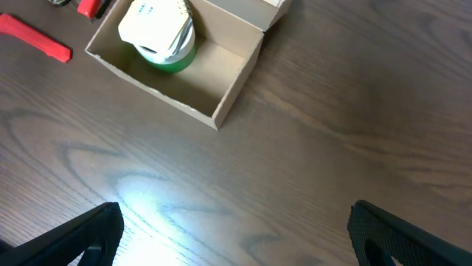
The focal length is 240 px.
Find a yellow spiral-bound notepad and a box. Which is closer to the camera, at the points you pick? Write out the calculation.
Yellow spiral-bound notepad: at (156, 18), depth ~ 31.0 cm
Box: at (200, 89), depth ~ 40.0 cm
Depths: 31.0 < 40.0
Closer: yellow spiral-bound notepad
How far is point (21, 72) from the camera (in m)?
0.400
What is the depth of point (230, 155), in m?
0.389
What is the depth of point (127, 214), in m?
0.375
